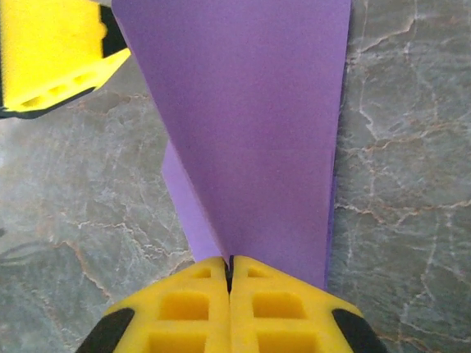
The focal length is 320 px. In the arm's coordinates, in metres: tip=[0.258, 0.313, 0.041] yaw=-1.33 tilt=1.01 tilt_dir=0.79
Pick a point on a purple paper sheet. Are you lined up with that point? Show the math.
Purple paper sheet: pixel (237, 41)
Spot straight below the gripper: (279, 273)
Offset right in the picture ≈ -0.005 m
Offset up in the picture ≈ 0.091 m
Picture right, in the arm's axes = (cos(yaw), sin(yaw)) = (cos(-1.33), sin(-1.33)) = (0.238, -0.971)
Picture up, in the arm's axes = (-sin(yaw), cos(yaw)) = (0.971, 0.238)
Move = offset right * picture right + offset up * picture up = -0.005 * (0.238, -0.971) + 0.091 * (0.971, 0.238) = (0.087, 0.027) m
Goal = tip + move = (0.258, 0.313) + (0.087, 0.027) = (0.345, 0.340) m
Length of the move = sqrt(0.087^2 + 0.027^2) = 0.091 m
Lined up (within 0.02 m)? 0.091 >= 0.02, so no
